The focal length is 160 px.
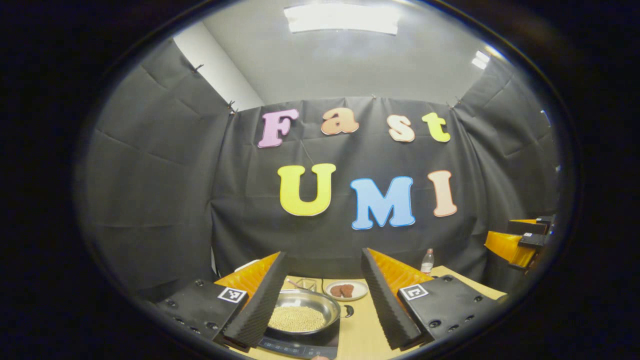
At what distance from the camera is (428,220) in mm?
791

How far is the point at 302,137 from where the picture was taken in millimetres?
1064

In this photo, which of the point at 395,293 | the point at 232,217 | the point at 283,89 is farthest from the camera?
the point at 283,89

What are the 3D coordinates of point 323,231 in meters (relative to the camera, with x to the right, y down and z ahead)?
(0.016, 0.322, 0.883)

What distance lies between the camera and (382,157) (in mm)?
962

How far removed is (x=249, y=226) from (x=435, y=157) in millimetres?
1361

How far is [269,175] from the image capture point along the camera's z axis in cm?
100.6

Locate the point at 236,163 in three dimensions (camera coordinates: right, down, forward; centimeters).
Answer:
(-62.6, -16.3, 106.3)

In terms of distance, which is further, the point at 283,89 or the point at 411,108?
the point at 283,89

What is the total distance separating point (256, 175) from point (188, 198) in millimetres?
514

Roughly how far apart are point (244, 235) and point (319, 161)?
2.422 feet

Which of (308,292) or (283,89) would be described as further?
(283,89)

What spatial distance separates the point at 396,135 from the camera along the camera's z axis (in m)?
0.990

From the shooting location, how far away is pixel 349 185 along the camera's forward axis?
936 millimetres

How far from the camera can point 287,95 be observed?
8.222ft

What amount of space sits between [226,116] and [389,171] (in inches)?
57.39

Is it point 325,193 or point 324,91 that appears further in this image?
point 324,91

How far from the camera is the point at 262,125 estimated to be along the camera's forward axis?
1145mm

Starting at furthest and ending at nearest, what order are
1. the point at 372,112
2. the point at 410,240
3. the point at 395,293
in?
the point at 372,112, the point at 410,240, the point at 395,293

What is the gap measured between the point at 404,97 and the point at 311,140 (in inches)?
91.99

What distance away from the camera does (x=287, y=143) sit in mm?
1067

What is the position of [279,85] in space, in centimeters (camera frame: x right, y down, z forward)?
(-71.8, -193.7, 226.8)

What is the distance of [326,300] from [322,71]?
2.890 metres
